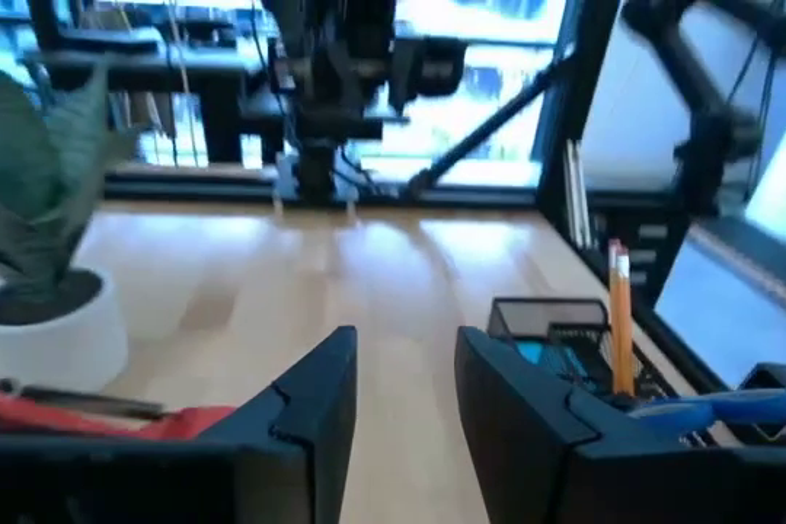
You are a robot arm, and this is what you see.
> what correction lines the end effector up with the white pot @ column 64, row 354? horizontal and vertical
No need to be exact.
23 centimetres left, then 12 centimetres down
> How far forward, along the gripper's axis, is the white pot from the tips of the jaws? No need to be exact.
~21 centimetres
